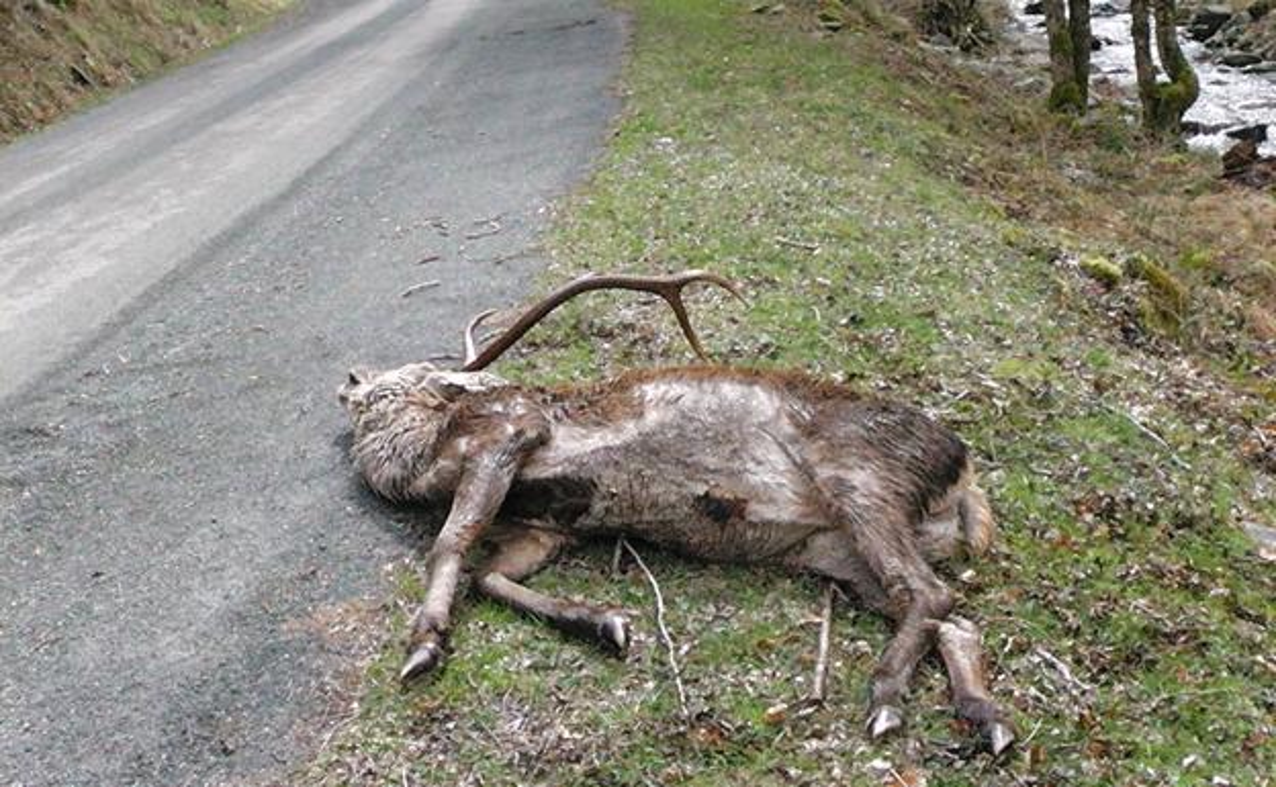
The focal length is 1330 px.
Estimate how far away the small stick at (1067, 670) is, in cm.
493.4
